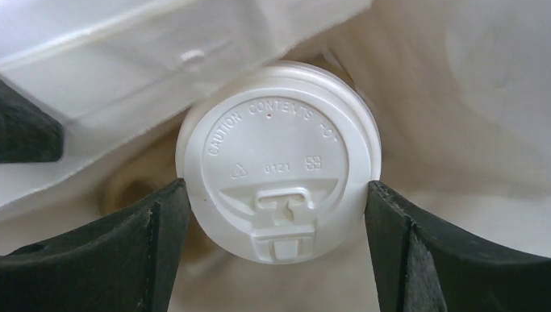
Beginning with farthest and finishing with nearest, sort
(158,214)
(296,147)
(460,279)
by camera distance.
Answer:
1. (296,147)
2. (158,214)
3. (460,279)

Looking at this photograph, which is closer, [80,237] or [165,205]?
[80,237]

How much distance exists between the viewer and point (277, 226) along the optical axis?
14.9 centimetres

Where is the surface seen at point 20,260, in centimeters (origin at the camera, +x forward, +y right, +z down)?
(6.5, -4.5, 1.8)

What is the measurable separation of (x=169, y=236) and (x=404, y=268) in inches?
3.02

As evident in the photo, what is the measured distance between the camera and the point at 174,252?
12.9cm

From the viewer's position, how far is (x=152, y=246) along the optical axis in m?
0.11

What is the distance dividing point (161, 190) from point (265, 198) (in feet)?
0.13

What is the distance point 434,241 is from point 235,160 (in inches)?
3.14

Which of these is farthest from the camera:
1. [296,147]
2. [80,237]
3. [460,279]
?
[296,147]

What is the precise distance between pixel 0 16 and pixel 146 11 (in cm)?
2.8

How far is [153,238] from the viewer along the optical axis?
0.11 m

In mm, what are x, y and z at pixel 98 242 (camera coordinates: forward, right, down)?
(82, -40, 20)

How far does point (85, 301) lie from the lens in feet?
0.24

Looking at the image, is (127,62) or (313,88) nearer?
(127,62)

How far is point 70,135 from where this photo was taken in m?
0.09

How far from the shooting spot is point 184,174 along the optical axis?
0.14 meters

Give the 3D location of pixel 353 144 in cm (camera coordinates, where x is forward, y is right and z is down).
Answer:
(13.3, 3.0, -0.4)

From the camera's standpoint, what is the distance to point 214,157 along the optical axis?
137 millimetres

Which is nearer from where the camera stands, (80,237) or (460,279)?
(460,279)

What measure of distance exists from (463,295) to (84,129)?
9.6 centimetres

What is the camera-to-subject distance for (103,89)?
8.9 centimetres

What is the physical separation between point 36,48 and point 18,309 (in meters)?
0.05
